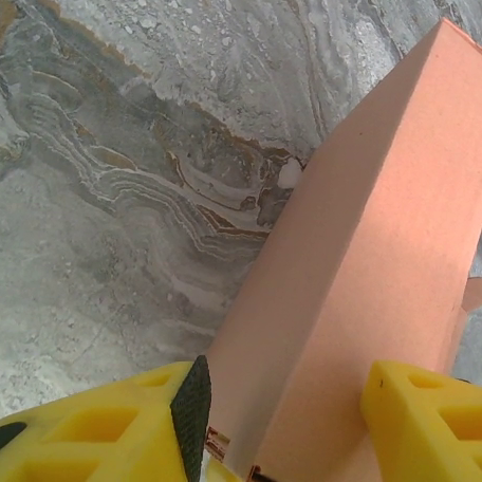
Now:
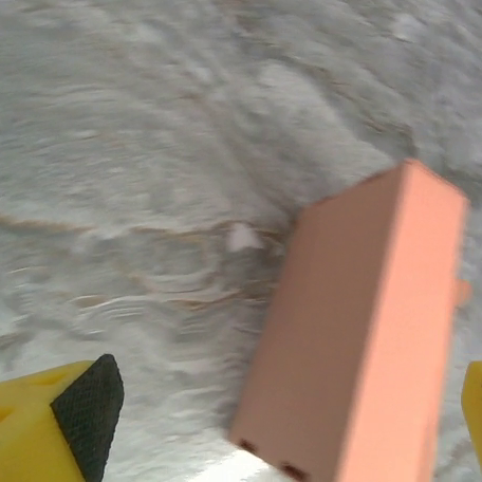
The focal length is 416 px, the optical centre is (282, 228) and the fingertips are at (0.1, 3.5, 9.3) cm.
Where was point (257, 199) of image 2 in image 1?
[316, 142]
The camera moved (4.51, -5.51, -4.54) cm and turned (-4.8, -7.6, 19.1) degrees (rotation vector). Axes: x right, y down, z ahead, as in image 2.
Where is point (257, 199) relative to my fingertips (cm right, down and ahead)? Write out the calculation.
Same point in image 1: (316, 142)
Lens distortion: small
With the camera's turn undone = (316, 142) rotated by (4.8, 7.6, -19.1) degrees = (335, 88)
Parallax in y = 88 - 199 = -111 px
Pixels from centre = 88 - 228 = -140 px
Depth = (focal length * move down - pixels from centre * move ahead) / parallax = (416 * (-5.51) - (-140) * (-4.54)) / (-111) = (-2292.16 - 635.6) / (-111) = -2927.76 / (-111) = 26.4 cm
Right of the camera = (x - centre x) * depth / focal length = (257 - 282) * 26.4 / 416 = -1.6 cm
Down from the camera = (y - centre y) * depth / focal length = (199 - 228) * 26.4 / 416 = -1.8 cm
From the fingertips = (right, down, depth) - fingertips = (-1.6, -1.8, 26.4) - (0.1, 3.5, 9.3) = (-1.7, -5.3, 17.1) cm
Between the fingers? no
